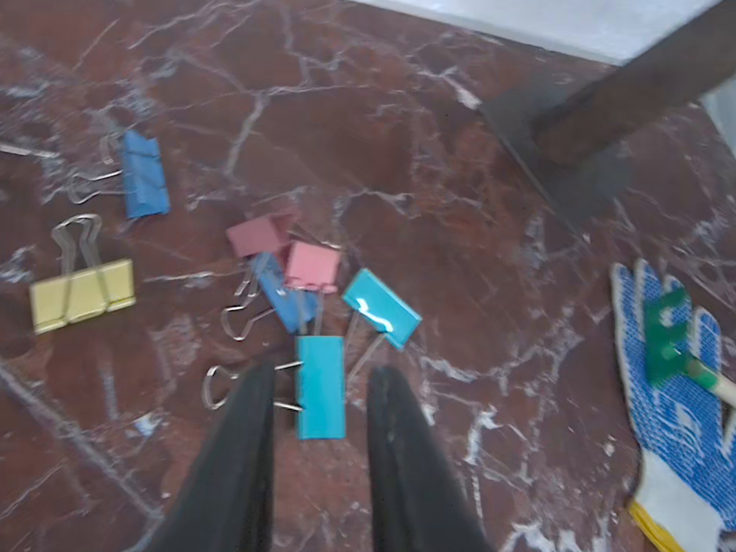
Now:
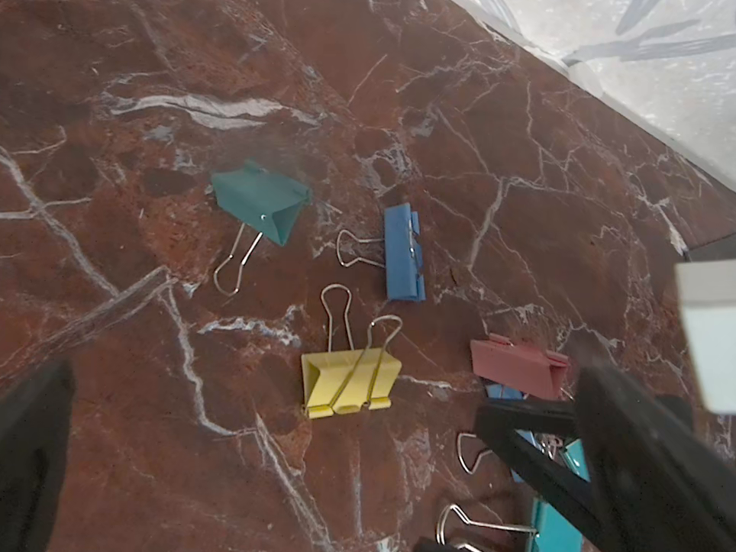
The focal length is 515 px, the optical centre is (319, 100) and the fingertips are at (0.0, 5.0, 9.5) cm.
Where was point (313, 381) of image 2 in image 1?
[38, 302]
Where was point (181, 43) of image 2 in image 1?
out of view
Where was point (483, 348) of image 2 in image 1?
[236, 231]
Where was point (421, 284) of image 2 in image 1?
[162, 196]
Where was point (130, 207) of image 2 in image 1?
out of view
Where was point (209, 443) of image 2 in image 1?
out of view
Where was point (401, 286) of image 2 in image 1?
[133, 201]
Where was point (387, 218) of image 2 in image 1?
[122, 152]
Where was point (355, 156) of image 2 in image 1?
[85, 111]
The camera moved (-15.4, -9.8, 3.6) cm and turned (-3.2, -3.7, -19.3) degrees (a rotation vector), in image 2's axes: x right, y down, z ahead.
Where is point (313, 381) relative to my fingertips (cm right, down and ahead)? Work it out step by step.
Same point in image 1: (38, 302)
Lens distortion: small
With the camera's turn undone = (38, 302) rotated by (3.2, 3.7, 19.3) degrees = (40, 171)
Parallax in x = 40 - 313 = -273 px
Pixels from centre = 40 - 319 = -279 px
Depth = (focal length · move right - pixels from centre · move ahead) / parallax = (515 · (-15.4) - (-279) · 3.6) / (-273) = (-7931 - (-1004.4)) / (-273) = -6926.6 / (-273) = 25.4 cm
Right of the camera ≈ -0.3 cm
Down from the camera ≈ 13.0 cm
Offset = (right, down, depth) - fingertips = (-0.3, 13.0, 25.4) - (0.0, 5.0, 9.5) = (-0.3, 8.0, 15.9) cm
Would the fingertips close on that exact spot? no
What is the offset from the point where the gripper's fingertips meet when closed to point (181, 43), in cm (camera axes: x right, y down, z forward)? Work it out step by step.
Same point in image 1: out of view, so can't triangulate
Depth by eye ≈ 30.2 cm
Right of the camera ≈ -8.1 cm
Down from the camera ≈ -3.1 cm
Offset = (right, down, depth) - fingertips = (-8.1, -3.1, 30.2) - (0.0, 5.0, 9.5) = (-8.1, -8.1, 20.7) cm
Would the fingertips close on that exact spot? no
